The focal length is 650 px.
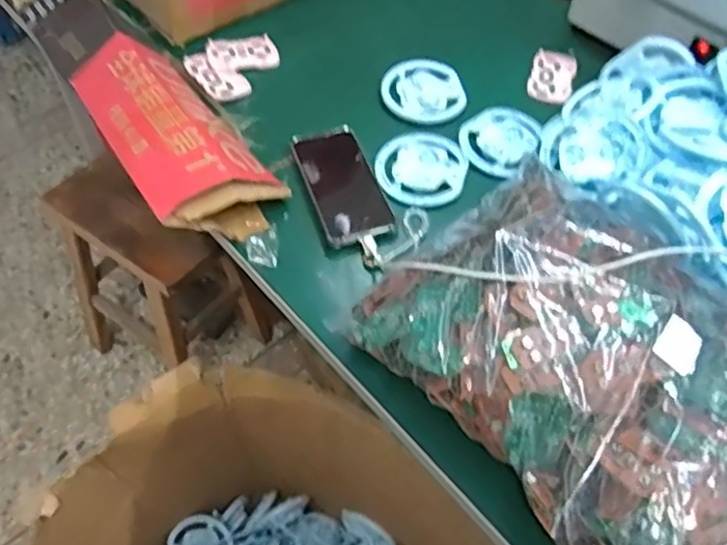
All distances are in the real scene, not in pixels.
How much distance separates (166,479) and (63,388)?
1.994ft

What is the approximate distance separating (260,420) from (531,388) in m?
0.497

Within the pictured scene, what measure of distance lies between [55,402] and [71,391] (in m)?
0.037

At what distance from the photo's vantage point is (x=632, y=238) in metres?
0.573

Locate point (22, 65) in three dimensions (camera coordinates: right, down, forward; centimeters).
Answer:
(-102.0, -61.9, 194.8)

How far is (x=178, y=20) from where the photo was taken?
33.74 inches

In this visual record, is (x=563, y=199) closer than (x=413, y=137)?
Yes

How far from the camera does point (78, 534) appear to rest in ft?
2.490

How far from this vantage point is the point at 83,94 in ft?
2.501

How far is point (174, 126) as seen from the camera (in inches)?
27.11

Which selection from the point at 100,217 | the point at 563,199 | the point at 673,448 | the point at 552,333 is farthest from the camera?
the point at 100,217

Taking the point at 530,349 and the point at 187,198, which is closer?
the point at 530,349

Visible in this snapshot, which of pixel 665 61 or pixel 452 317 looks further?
pixel 665 61

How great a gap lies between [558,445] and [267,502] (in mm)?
833

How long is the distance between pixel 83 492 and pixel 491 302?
529 mm

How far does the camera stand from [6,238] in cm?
160.9

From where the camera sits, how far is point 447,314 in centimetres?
53.8

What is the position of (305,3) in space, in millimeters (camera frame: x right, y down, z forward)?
(-83, -382, 926)

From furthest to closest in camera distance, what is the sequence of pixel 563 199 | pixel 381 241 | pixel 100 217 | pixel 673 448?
pixel 100 217 → pixel 381 241 → pixel 563 199 → pixel 673 448

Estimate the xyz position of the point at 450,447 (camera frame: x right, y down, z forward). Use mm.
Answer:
(77, 155, 579)

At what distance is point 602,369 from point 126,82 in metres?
0.587

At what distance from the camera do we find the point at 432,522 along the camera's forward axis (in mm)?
1038

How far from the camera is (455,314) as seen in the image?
1.757 feet
